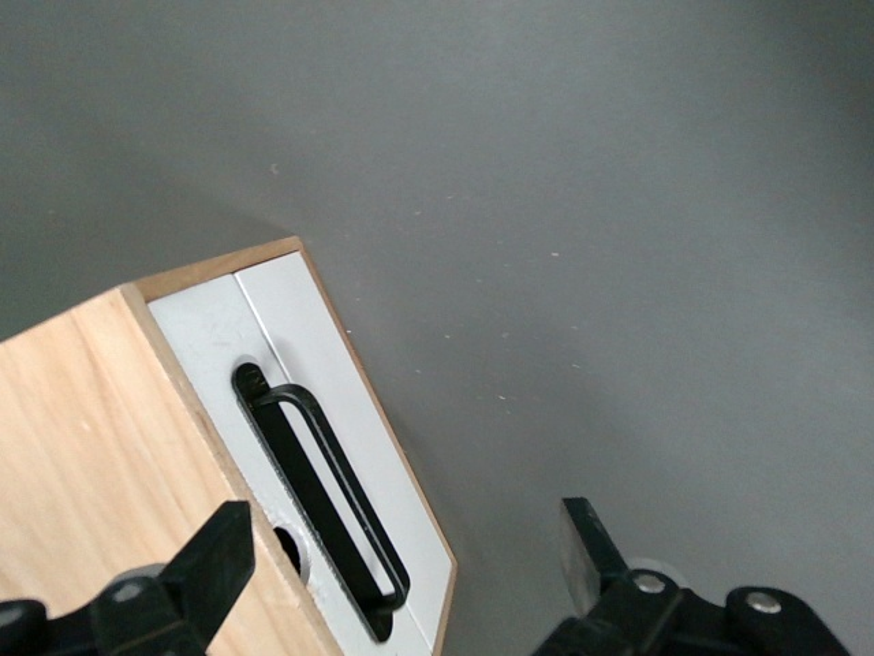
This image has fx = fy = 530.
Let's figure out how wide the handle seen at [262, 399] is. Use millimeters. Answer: 39 millimeters
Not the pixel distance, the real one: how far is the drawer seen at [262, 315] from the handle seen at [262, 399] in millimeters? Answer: 69 millimeters
